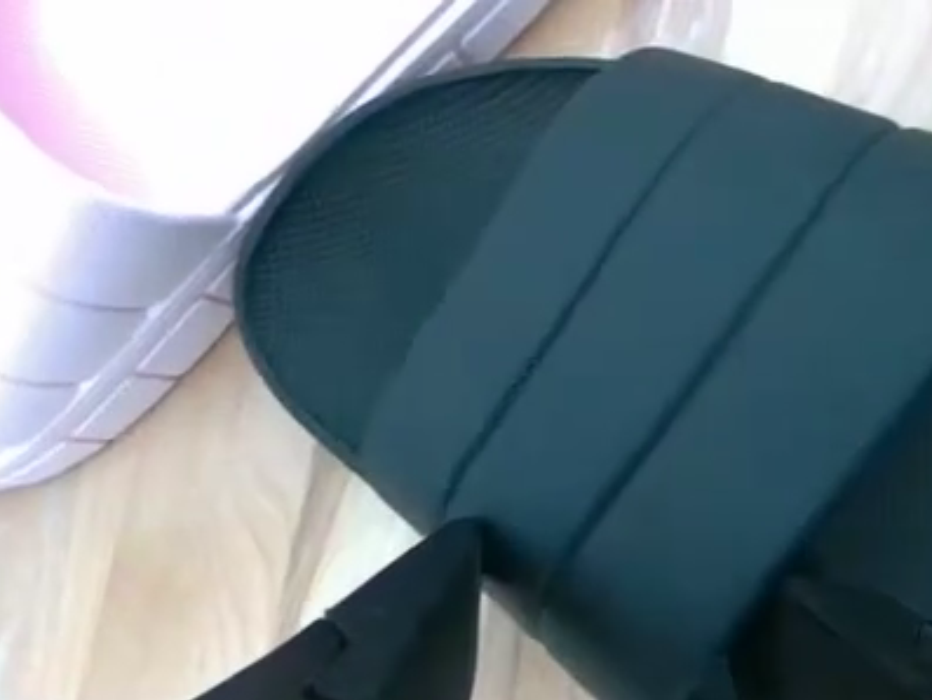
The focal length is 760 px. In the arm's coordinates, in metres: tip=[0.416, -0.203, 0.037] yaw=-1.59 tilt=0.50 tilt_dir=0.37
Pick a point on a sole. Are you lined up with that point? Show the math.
Sole: pixel (611, 647)
Going straight down, the gripper lands at: (602, 562)
Offset right in the picture ≈ 0.002 m
Offset up in the picture ≈ -0.011 m
Picture right, in the arm's axes = (cos(yaw), sin(yaw)) = (cos(-1.59), sin(-1.59)) = (-0.019, -1.000)
Picture up, in the arm's axes = (-sin(yaw), cos(yaw)) = (1.000, -0.019)
Move = offset right * picture right + offset up * picture up = 0.002 * (-0.019, -1.000) + (-0.011) * (1.000, -0.019) = (-0.011, -0.002) m
Goal = tip + move = (0.416, -0.203) + (-0.011, -0.002) = (0.405, -0.205) m
Distance to move = sqrt((-0.011)^2 + (-0.002)^2) = 0.011 m
Lined up (within 0.02 m)? 0.011 < 0.02, so yes
